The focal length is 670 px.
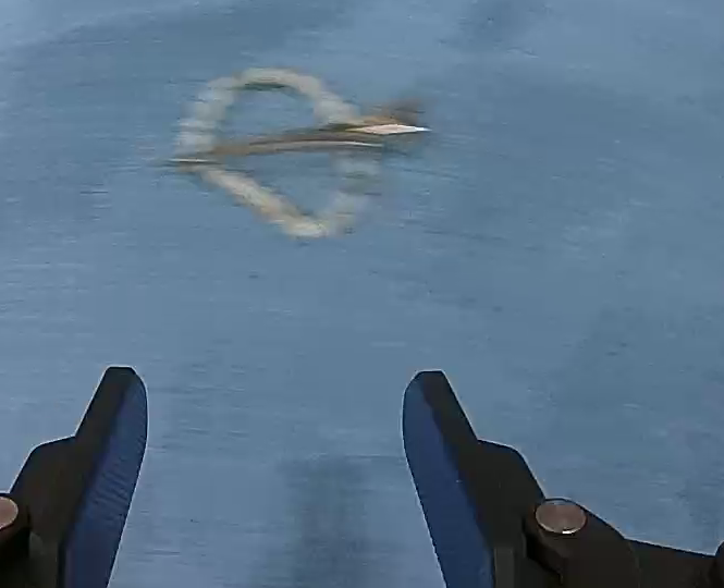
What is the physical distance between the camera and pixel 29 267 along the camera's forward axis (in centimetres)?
19.4

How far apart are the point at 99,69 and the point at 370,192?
0.109 metres

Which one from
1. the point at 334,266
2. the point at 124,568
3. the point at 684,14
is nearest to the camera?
the point at 124,568

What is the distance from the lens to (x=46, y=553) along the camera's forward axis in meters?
0.070

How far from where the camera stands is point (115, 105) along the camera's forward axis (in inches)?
8.32

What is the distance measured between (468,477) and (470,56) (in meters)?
0.158

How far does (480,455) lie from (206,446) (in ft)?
0.318

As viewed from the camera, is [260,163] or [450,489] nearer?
[450,489]

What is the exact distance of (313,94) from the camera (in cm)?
20.9

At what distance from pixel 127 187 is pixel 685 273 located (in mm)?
175

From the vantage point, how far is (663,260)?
0.186m

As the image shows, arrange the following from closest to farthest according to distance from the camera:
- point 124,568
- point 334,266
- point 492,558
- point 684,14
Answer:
1. point 492,558
2. point 124,568
3. point 334,266
4. point 684,14

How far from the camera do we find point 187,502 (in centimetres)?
17.0

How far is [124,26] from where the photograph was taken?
0.721ft

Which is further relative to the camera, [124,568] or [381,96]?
[381,96]

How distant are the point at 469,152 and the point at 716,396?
4.12 inches

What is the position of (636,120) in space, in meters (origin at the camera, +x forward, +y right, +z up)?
(0.202, 0.092, 0.054)

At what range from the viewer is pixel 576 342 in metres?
0.180

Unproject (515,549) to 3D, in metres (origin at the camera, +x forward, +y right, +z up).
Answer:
(0.081, 0.020, -0.033)

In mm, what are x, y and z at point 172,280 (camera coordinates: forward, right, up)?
(192, -56, 3)

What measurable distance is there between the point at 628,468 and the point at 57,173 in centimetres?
19.8

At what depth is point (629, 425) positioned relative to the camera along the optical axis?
0.562 feet

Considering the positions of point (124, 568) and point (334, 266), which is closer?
point (124, 568)
